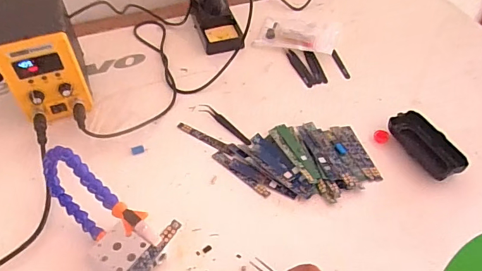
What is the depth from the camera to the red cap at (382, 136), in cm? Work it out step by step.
Edge pixels: (373, 136), (389, 136)
Physical span across the view ≈ 2.3 cm
Span in the image = 389 − 373 = 16 px
Focal length ≈ 410 px
Depth = focal length × physical span / span in the image = 410 × 2.3 / 16 = 58.9 cm
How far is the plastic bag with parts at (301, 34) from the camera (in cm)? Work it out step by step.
Edge pixels: (260, 30), (337, 39)
Physical span across the view ≈ 14.3 cm
Span in the image = √((337 − 260)² + (39 − 30)²) = 78 px
Depth = focal length × physical span / span in the image = 410 × 14.3 / 78 = 75.2 cm
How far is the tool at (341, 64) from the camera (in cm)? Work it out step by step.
Edge pixels: (332, 51), (348, 79)
Physical span across the view ≈ 5.5 cm
Span in the image = √((348 − 332)² + (79 − 51)²) = 32 px
Depth = focal length × physical span / span in the image = 410 × 5.5 / 32 = 70.5 cm
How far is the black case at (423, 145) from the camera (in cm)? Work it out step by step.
Edge pixels: (398, 113), (458, 173)
Physical span across the view ≈ 11.8 cm
Span in the image = √((458 − 398)² + (173 − 113)²) = 85 px
Depth = focal length × physical span / span in the image = 410 × 11.8 / 85 = 56.9 cm
